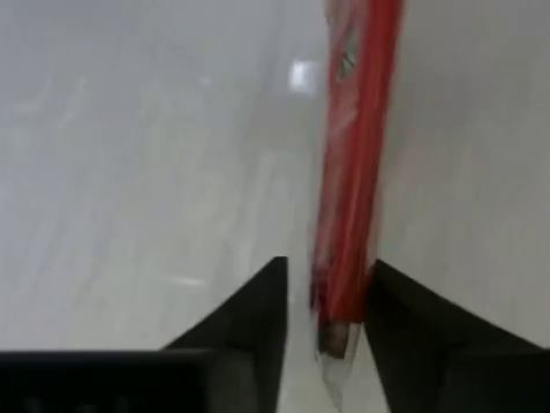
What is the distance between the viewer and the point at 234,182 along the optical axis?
19.4 centimetres

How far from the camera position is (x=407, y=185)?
0.183 m

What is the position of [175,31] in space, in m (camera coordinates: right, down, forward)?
(-0.057, -0.100, 0.217)

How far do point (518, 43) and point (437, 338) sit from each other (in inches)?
7.86

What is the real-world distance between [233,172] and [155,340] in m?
0.091

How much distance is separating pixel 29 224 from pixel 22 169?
32 mm

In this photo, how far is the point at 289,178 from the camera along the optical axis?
0.191 metres

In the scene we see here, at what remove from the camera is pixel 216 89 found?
0.206 meters

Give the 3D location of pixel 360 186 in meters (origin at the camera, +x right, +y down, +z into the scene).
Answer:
(0.019, -0.004, 0.082)

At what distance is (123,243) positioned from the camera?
7.63 inches

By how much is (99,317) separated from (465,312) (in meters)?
0.174

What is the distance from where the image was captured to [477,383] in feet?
0.159

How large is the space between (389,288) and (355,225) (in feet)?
0.051

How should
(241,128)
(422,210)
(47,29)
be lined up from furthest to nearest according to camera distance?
(47,29)
(241,128)
(422,210)

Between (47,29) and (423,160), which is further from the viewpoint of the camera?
(47,29)

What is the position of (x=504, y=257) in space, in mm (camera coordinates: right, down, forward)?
(108, 24, 171)

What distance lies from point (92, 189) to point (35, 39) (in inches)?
4.08

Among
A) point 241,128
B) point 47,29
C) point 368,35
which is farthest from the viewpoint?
point 47,29

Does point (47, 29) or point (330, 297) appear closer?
point (330, 297)

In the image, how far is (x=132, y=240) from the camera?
19.4 centimetres

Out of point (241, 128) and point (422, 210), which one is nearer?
point (422, 210)

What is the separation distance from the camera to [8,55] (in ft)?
0.741

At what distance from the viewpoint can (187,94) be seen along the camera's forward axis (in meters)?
0.208
